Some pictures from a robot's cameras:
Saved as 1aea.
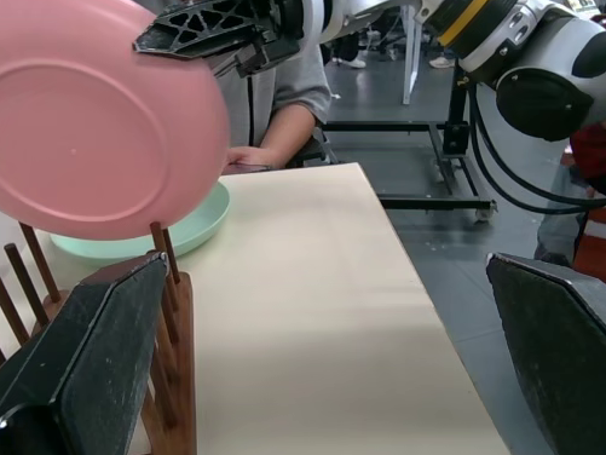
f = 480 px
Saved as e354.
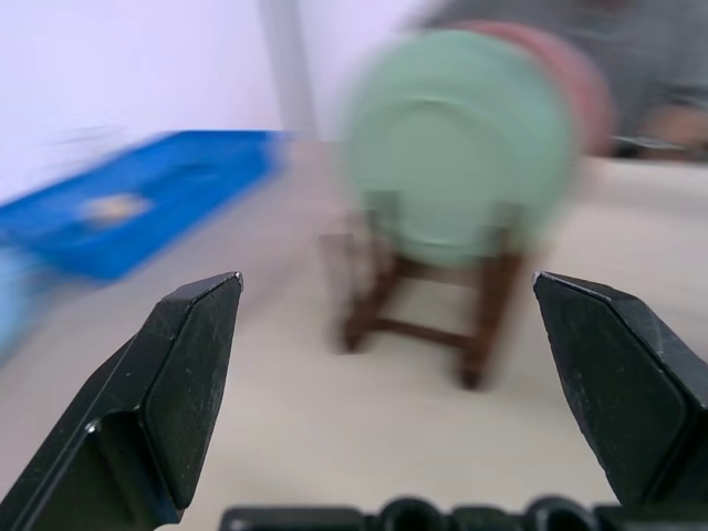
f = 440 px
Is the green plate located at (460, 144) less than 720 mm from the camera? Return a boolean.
true
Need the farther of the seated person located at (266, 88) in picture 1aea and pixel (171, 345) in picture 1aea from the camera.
seated person located at (266, 88) in picture 1aea
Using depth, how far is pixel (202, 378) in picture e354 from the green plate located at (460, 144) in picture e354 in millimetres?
267
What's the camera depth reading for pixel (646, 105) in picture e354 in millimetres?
867
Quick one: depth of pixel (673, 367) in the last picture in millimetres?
63
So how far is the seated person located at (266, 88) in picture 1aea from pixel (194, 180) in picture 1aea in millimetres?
660
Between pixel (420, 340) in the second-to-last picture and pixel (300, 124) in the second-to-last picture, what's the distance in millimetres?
661
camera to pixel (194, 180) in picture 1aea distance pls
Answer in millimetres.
317
